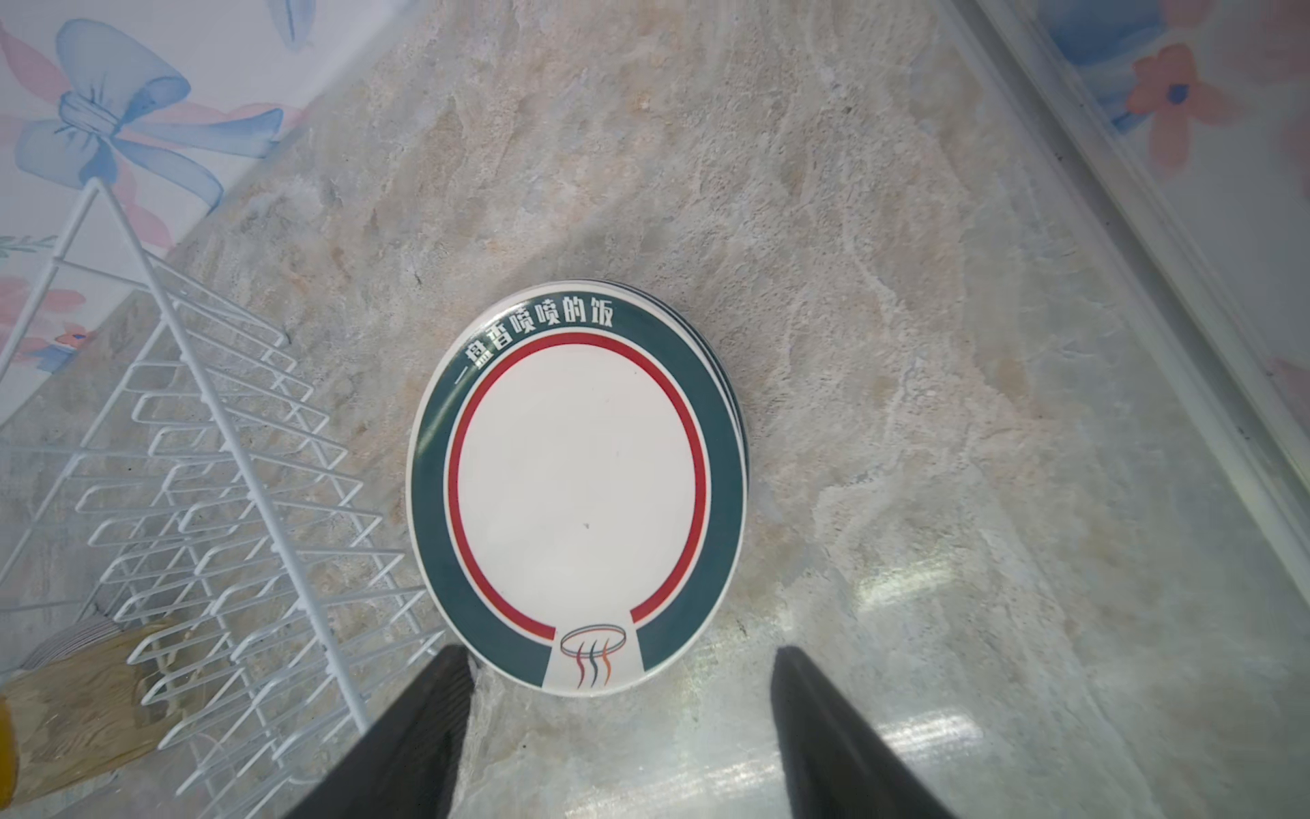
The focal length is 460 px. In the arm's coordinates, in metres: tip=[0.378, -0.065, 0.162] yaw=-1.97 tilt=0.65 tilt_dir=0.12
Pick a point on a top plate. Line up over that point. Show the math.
Top plate: pixel (580, 448)
Where the gripper would land: (705, 555)
Gap right in the image ~ -0.069 m
Gap up in the image ~ 0.043 m
Image right, in the arm's axes = (cos(yaw), sin(yaw)) = (cos(-1.97), sin(-1.97)) = (-0.389, -0.921)
Image up, in the arm's axes = (-sin(yaw), cos(yaw)) = (0.921, -0.389)
Move = gap right * image right + gap up * image up = -0.069 * (-0.389, -0.921) + 0.043 * (0.921, -0.389) = (0.066, 0.047) m
New position = tip + move = (0.378, -0.065) + (0.066, 0.047) = (0.444, -0.018) m
Length of the move = sqrt(0.066**2 + 0.047**2) = 0.081 m
Lined up before moving (within 0.02 m)? 0.081 >= 0.02, so no
